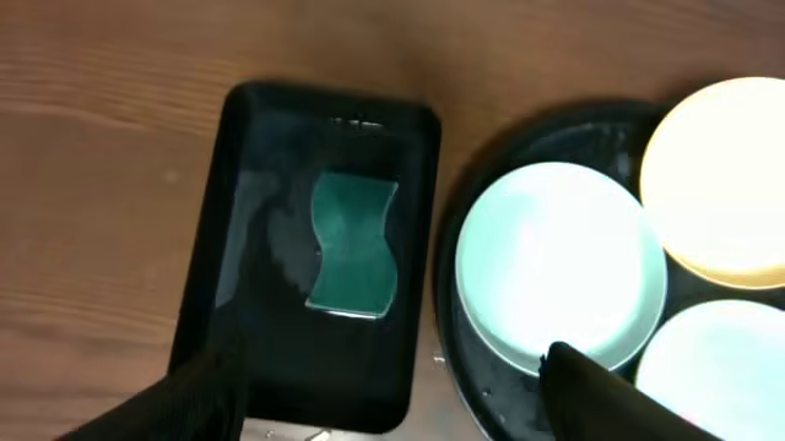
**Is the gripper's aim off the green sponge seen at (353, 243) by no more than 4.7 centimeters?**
Nope.

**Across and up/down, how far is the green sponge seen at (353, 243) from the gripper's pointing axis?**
3.5 centimeters left, 9.1 centimeters down.

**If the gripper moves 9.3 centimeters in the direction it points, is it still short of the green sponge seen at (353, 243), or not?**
Yep.

